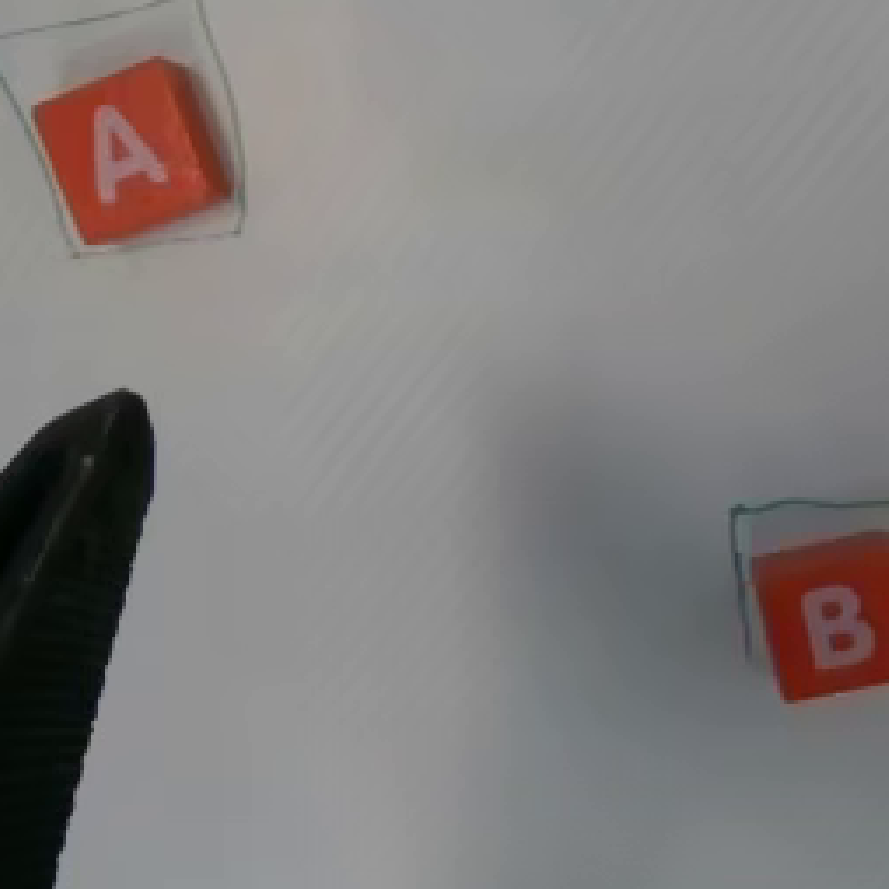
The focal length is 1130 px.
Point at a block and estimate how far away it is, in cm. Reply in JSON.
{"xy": [124, 131], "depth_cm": 22.7}
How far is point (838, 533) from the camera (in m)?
0.245
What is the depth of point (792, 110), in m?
0.227
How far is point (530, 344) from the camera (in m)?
0.243
